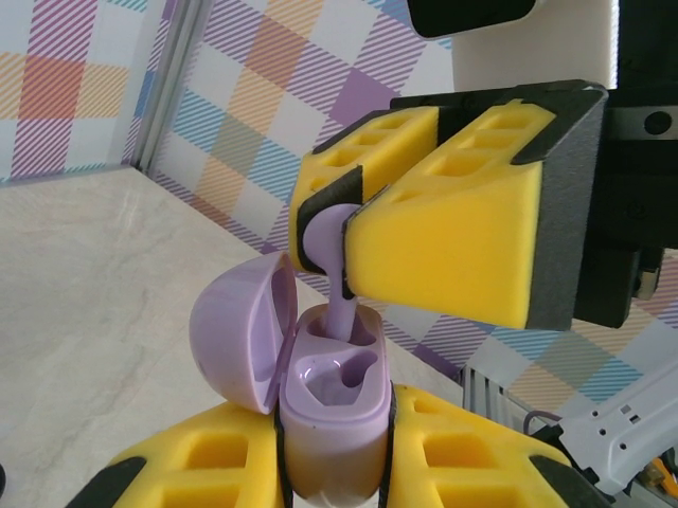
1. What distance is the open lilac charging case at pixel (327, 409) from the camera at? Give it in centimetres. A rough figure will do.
7 cm.
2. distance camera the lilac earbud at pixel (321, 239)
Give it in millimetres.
84 mm.
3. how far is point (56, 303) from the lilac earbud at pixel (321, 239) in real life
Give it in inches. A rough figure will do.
18 in.
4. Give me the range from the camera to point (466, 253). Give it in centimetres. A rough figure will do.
8 cm.
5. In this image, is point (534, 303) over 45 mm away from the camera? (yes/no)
Yes.
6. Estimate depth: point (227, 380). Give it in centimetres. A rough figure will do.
7 cm.
